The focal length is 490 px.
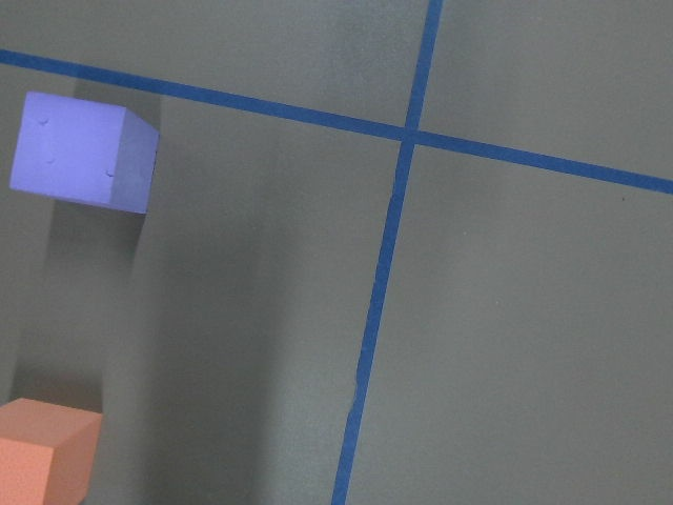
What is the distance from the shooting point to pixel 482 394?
1.179ft

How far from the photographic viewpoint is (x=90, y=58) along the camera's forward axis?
1.162ft

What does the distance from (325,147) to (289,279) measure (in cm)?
10.0

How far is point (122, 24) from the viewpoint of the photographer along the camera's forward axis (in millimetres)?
355

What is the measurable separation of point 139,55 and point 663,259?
1.371ft

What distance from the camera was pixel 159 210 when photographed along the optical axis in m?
0.354

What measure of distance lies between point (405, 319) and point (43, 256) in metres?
0.268

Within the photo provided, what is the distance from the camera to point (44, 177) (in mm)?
292

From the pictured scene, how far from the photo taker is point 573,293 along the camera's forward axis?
362mm

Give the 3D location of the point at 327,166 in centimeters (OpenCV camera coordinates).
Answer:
(-0.7, -6.2, 35.8)

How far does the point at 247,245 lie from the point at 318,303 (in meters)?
0.067

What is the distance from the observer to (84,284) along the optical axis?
0.352 metres

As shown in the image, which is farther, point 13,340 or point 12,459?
point 13,340

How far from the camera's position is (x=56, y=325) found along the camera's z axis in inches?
13.84

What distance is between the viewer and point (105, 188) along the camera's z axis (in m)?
0.293

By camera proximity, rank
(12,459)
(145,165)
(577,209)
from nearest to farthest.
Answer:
(12,459) → (145,165) → (577,209)

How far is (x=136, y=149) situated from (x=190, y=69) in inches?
3.15

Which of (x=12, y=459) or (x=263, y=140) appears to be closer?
(x=12, y=459)

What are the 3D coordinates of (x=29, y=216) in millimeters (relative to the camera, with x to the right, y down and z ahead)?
(-223, -25, 352)

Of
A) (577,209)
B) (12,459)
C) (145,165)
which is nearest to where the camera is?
(12,459)

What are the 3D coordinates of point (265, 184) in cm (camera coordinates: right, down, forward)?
(-5.2, -4.9, 35.7)

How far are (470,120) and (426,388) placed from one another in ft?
0.662

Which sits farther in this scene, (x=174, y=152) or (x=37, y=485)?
(x=174, y=152)
